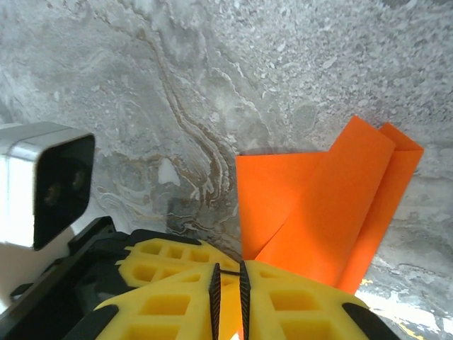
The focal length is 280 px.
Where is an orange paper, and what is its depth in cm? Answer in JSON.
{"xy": [316, 210], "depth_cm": 10.8}
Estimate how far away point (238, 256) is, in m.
0.151
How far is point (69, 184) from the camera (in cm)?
12.1
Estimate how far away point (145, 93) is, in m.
0.183
